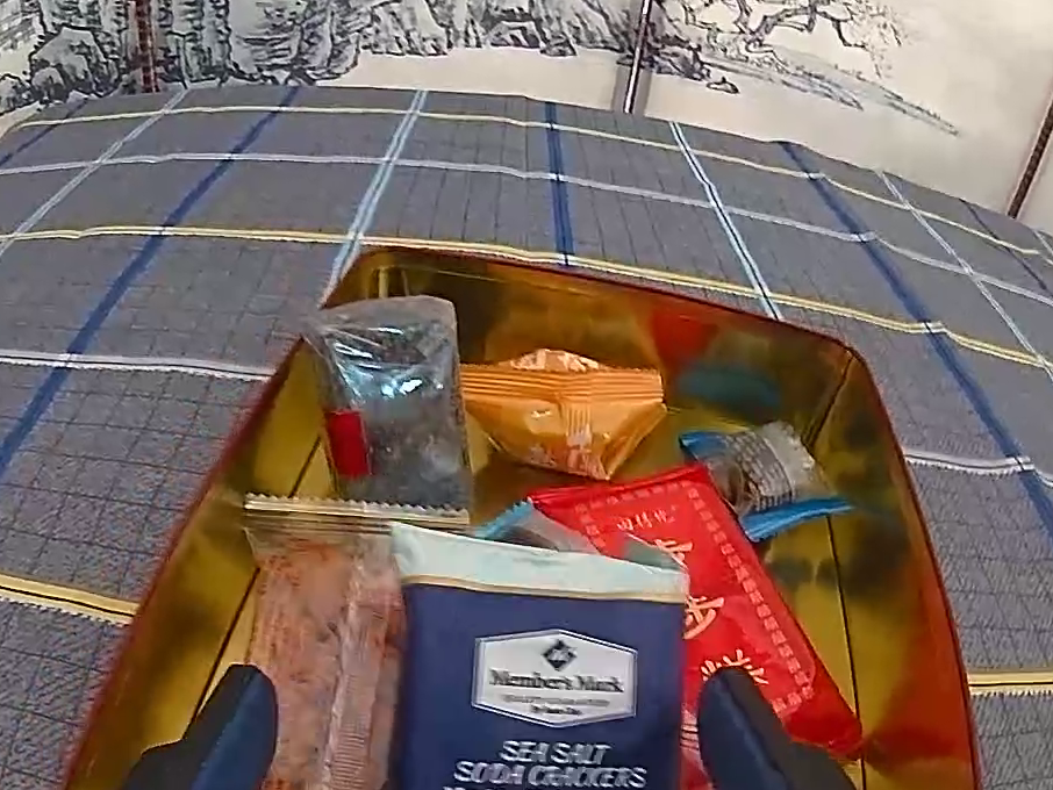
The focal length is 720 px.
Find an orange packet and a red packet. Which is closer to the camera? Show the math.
Orange packet: pixel (554, 410), depth ~ 21.3 cm
Red packet: pixel (742, 625), depth ~ 18.3 cm
Compare the depths: 18.3 < 21.3
Closer to the camera: red packet
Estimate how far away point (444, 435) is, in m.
0.194
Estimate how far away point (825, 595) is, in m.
0.210
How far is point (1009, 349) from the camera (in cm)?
34.9
